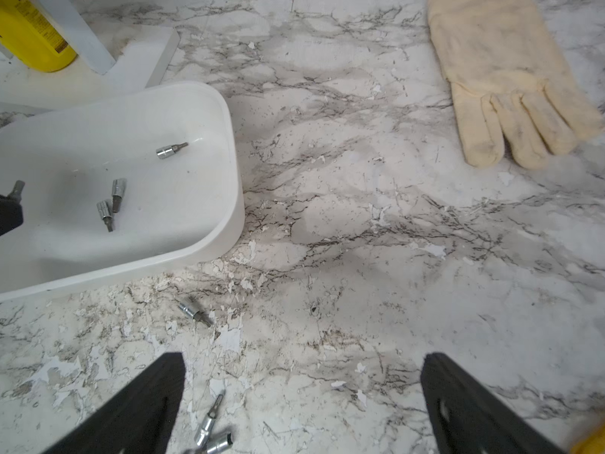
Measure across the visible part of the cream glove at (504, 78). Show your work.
True span ≈ 12.9 cm
Edge pixels: (452, 93), (565, 61)
Span in the image = sqrt((565 - 452)^2 + (93 - 61)^2) = 117 px
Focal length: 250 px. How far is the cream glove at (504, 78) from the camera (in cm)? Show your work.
Depth = focal length * true span / span in the image = 250 * 12.9 / 117 = 27.6 cm
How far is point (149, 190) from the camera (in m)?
0.279
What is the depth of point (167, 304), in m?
0.241
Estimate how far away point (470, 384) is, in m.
0.077
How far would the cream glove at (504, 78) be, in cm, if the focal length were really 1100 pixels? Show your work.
Depth = focal length * true span / span in the image = 1100 * 12.9 / 117 = 121.3 cm
